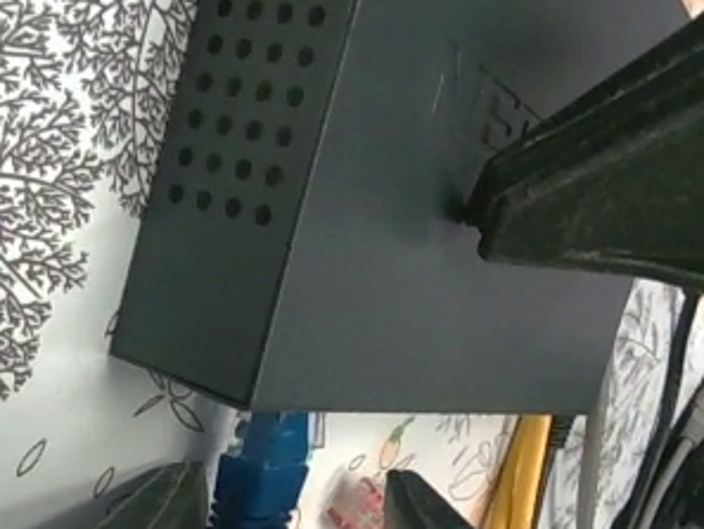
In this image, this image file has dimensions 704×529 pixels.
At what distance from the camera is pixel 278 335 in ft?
0.383

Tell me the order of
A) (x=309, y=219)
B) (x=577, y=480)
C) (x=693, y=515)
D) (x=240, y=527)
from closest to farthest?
(x=309, y=219), (x=240, y=527), (x=577, y=480), (x=693, y=515)

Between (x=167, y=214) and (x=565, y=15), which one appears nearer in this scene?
(x=167, y=214)

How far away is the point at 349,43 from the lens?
11.6cm

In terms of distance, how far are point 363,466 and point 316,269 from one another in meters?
0.091

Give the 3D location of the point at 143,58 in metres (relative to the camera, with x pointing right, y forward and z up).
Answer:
(-0.027, 0.121, 0.026)

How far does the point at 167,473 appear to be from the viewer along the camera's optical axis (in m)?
0.133

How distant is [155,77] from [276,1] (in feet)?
0.060

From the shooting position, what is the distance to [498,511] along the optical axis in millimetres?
272

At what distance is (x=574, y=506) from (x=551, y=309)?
19.0cm

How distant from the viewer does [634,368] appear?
0.381 meters

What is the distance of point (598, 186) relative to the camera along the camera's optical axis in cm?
14.1

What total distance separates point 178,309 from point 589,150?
0.064 metres

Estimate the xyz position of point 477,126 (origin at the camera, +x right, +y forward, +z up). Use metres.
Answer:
(0.019, 0.149, 0.021)

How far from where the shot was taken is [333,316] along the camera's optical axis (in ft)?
0.414

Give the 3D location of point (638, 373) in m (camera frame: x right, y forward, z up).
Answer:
(0.119, 0.390, -0.046)

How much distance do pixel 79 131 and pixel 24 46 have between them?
0.013 m

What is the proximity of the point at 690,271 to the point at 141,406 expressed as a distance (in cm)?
9.0

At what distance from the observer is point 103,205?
0.394 feet

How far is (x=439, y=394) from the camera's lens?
160 millimetres

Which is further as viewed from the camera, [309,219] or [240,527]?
[240,527]

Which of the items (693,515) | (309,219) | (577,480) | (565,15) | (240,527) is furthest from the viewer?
(693,515)

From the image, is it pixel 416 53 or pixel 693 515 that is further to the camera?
pixel 693 515
